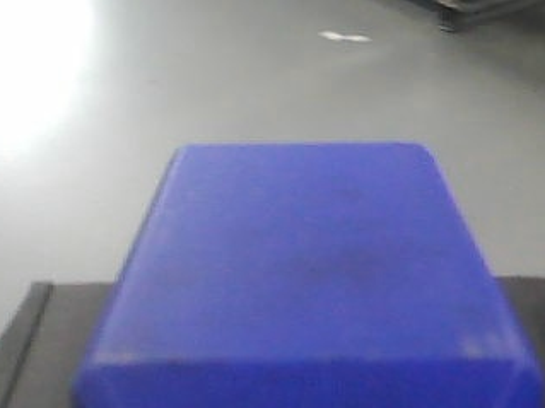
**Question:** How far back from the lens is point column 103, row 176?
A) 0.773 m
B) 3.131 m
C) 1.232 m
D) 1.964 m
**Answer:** D

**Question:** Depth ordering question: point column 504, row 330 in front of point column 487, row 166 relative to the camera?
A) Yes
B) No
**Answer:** A

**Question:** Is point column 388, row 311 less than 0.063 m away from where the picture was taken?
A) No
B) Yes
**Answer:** A

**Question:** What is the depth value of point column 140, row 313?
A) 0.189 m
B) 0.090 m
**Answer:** B

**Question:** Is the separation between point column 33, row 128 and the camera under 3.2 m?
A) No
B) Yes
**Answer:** B

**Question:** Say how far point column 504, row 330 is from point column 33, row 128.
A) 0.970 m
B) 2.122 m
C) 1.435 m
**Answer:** B

